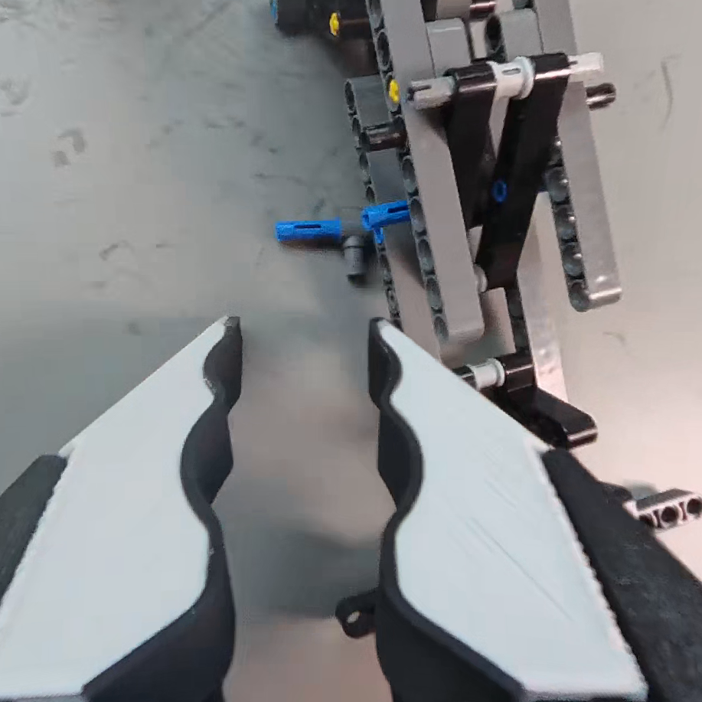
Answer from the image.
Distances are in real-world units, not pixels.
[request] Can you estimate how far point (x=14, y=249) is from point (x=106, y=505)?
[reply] 3.6 inches or so.
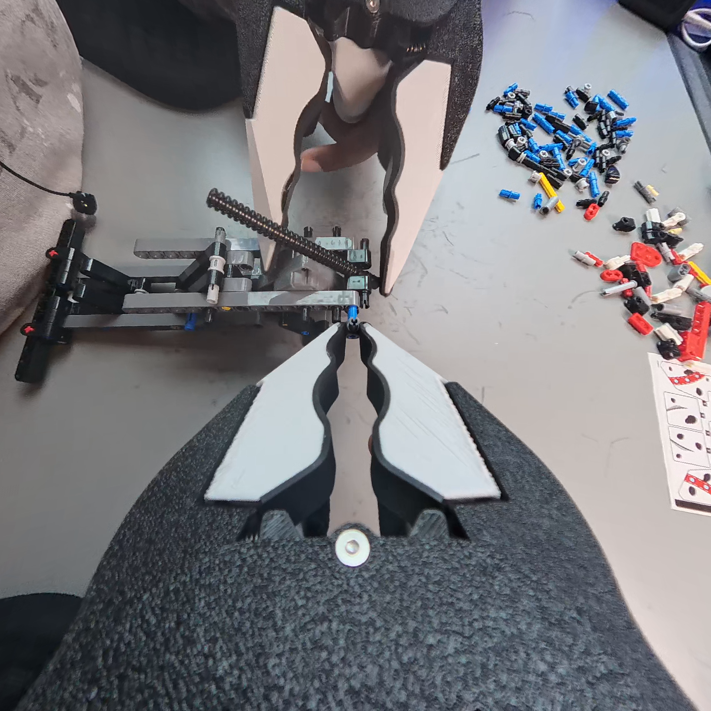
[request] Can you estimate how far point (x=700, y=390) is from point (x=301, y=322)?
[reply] 11.4 inches or so.
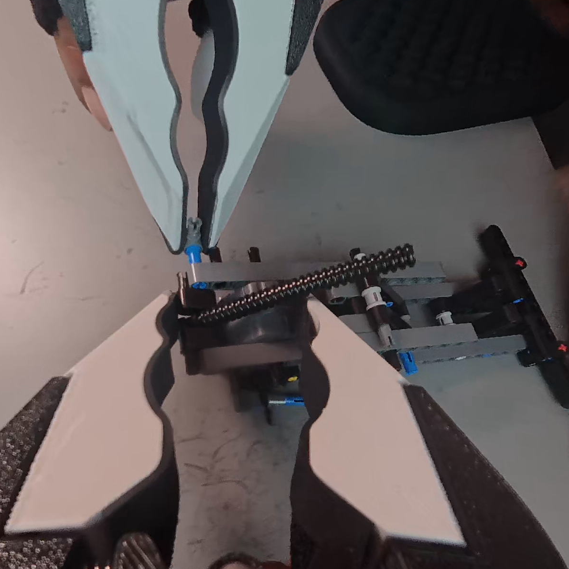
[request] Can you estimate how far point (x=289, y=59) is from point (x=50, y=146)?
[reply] 6.6 inches or so.
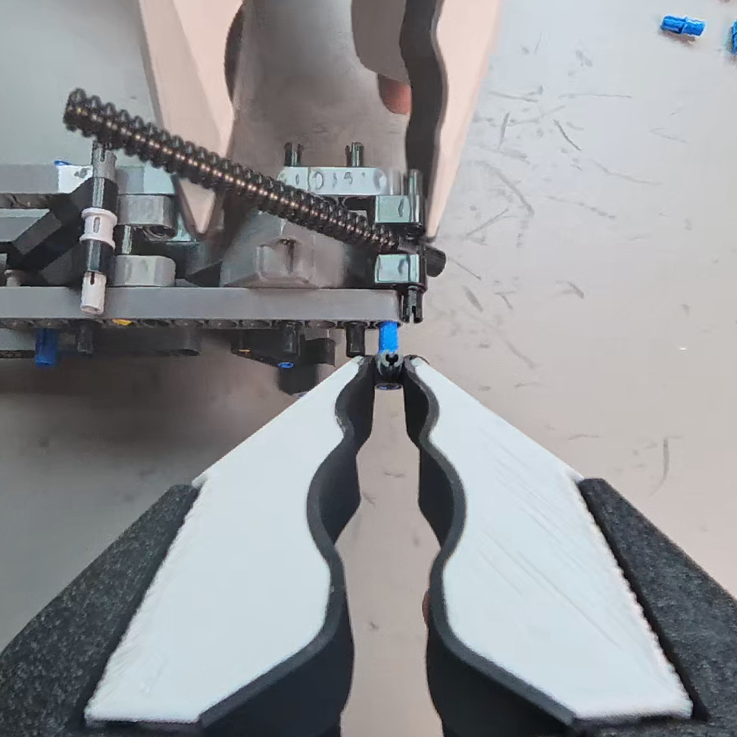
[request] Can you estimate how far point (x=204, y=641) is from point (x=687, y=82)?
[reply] 10.7 inches or so.
